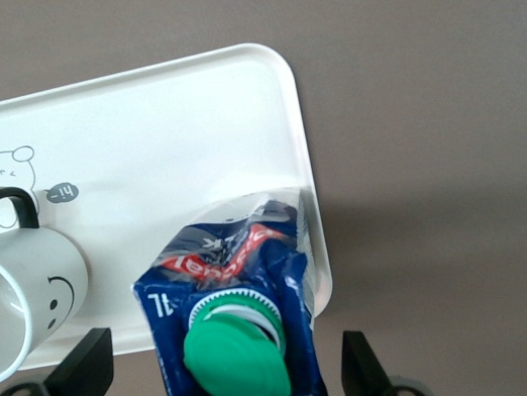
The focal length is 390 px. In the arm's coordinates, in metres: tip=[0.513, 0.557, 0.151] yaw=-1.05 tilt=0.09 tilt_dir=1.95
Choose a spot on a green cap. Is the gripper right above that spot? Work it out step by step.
Green cap: pixel (235, 354)
Going straight down, the gripper lands at: (231, 340)
Offset right in the image ≈ 0.008 m
Offset up in the image ≈ 0.018 m (as if seen from straight overhead; perspective puts the point's pixel below the landing spot)
Image right, in the arm's axes = (cos(yaw), sin(yaw)) = (cos(-1.05), sin(-1.05)) = (0.498, -0.867)
Image up, in the arm's axes = (-sin(yaw), cos(yaw)) = (0.867, 0.498)
Move = offset right × image right + offset up × image up = 0.008 × (0.498, -0.867) + 0.018 × (0.867, 0.498) = (0.020, 0.002) m
New position = tip + move = (0.513, 0.557) + (0.020, 0.002) = (0.533, 0.559) m
Distance to move = √(0.020² + 0.002²) = 0.02010 m
Lined up (within 0.02 m)? 0.02010 ≥ 0.02, so no
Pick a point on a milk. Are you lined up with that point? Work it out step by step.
Milk: pixel (235, 329)
Going straight down, the gripper lands at: (231, 340)
Offset right in the image ≈ 0.009 m
Offset up in the image ≈ 0.026 m
Image right, in the arm's axes = (cos(yaw), sin(yaw)) = (cos(-1.05), sin(-1.05)) = (0.498, -0.867)
Image up, in the arm's axes = (-sin(yaw), cos(yaw)) = (0.867, 0.498)
Move = offset right × image right + offset up × image up = 0.009 × (0.498, -0.867) + 0.026 × (0.867, 0.498) = (0.027, 0.005) m
New position = tip + move = (0.513, 0.557) + (0.027, 0.005) = (0.540, 0.562) m
Distance to move = √(0.027² + 0.005²) = 0.027 m
Lined up (within 0.02 m)? 0.027 ≥ 0.02, so no
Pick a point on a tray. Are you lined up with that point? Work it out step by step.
Tray: pixel (154, 126)
Going straight down, the gripper lands at: (231, 340)
Offset right in the image ≈ -0.081 m
Offset up in the image ≈ 0.100 m
Image right, in the arm's axes = (cos(yaw), sin(yaw)) = (cos(-1.05), sin(-1.05)) = (0.498, -0.867)
Image up, in the arm's axes = (-sin(yaw), cos(yaw)) = (0.867, 0.498)
Move = offset right × image right + offset up × image up = -0.081 × (0.498, -0.867) + 0.100 × (0.867, 0.498) = (0.046, 0.120) m
New position = tip + move = (0.513, 0.557) + (0.046, 0.120) = (0.559, 0.677) m
Distance to move = √(0.046² + 0.120²) = 0.129 m
Lined up (within 0.02 m)? 0.129 ≥ 0.02, so no
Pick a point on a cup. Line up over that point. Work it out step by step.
Cup: pixel (2, 299)
Going straight down, the gripper lands at: (231, 340)
Offset right in the image ≈ -0.214 m
Offset up in the image ≈ -0.040 m (as if seen from straight overhead; perspective puts the point's pixel above the landing spot)
Image right, in the arm's axes = (cos(yaw), sin(yaw)) = (cos(-1.05), sin(-1.05)) = (0.498, -0.867)
Image up, in the arm's axes = (-sin(yaw), cos(yaw)) = (0.867, 0.498)
Move = offset right × image right + offset up × image up = -0.214 × (0.498, -0.867) + (-0.040) × (0.867, 0.498) = (-0.141, 0.166) m
New position = tip + move = (0.513, 0.557) + (-0.141, 0.166) = (0.372, 0.723) m
Distance to move = √((-0.141)² + 0.166²) = 0.218 m
Lined up already (within 0.02 m)? 0.218 ≥ 0.02, so no
